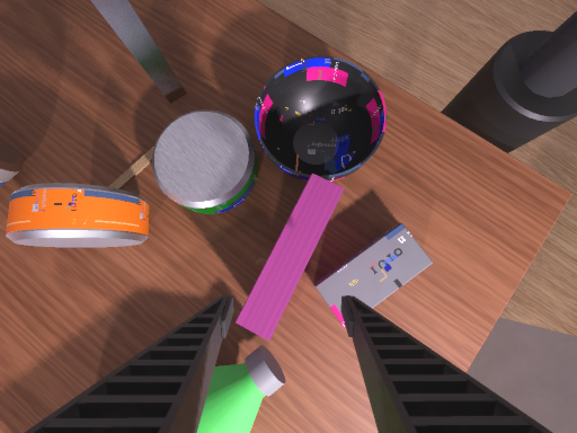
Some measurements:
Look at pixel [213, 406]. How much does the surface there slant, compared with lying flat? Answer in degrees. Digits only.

34

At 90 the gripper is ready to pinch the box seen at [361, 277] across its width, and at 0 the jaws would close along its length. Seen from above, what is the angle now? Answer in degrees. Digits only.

35

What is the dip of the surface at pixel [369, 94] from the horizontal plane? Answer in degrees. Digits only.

82

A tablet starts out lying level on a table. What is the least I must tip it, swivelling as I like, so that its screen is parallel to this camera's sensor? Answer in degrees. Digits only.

10

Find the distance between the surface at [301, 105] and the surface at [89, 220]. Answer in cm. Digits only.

18.8

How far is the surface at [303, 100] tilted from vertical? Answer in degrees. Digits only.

40

